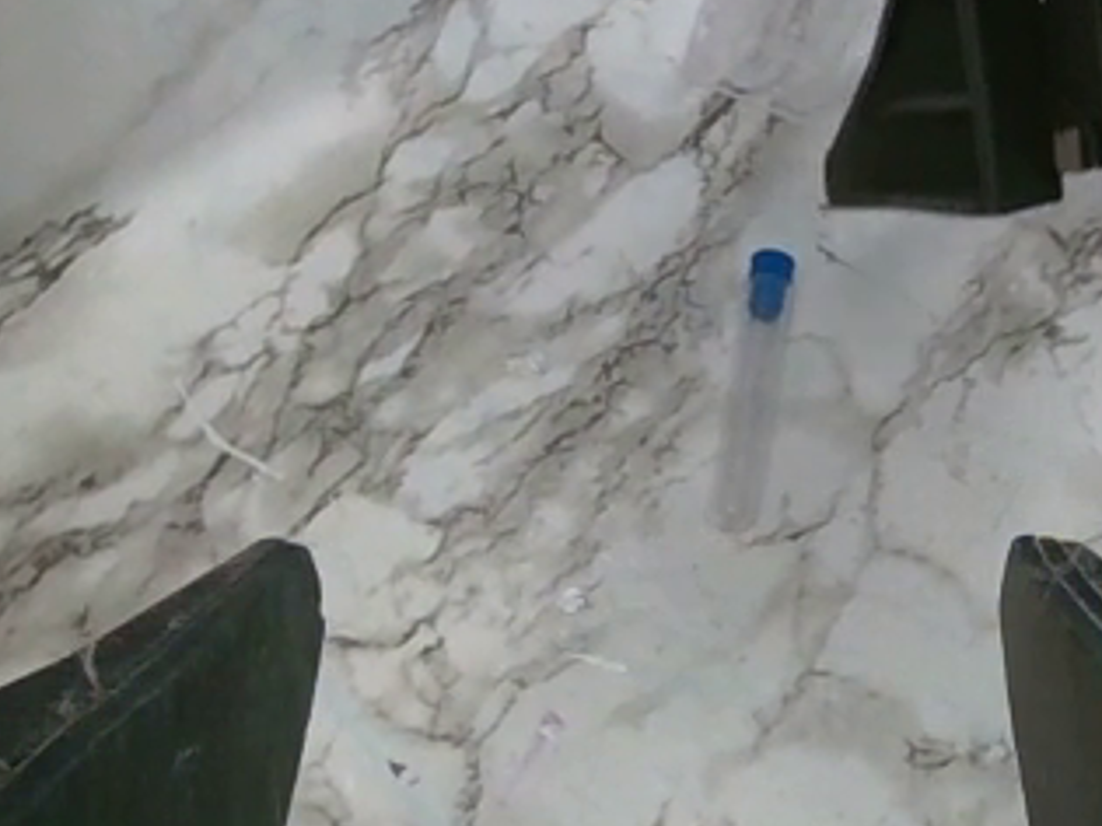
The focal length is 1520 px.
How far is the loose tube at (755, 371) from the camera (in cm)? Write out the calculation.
True size ≈ 8.4 cm
Edges: (735, 531), (772, 246)
Size in the image = sqrt((772 - 735)^2 + (531 - 246)^2) = 287 px
Distance = focal length * true size / size in the image = 1520 * 8.4 / 287 = 44.5 cm
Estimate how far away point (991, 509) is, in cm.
43.4
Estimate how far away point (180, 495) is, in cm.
38.8
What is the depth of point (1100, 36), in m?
0.285
